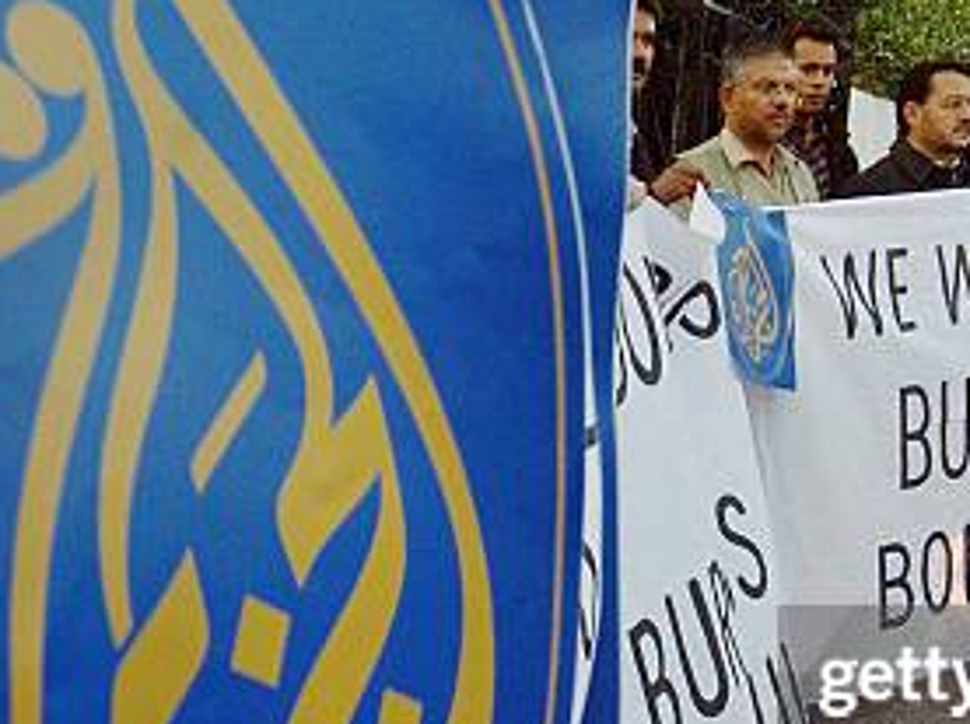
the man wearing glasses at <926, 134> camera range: 4.74 metres.
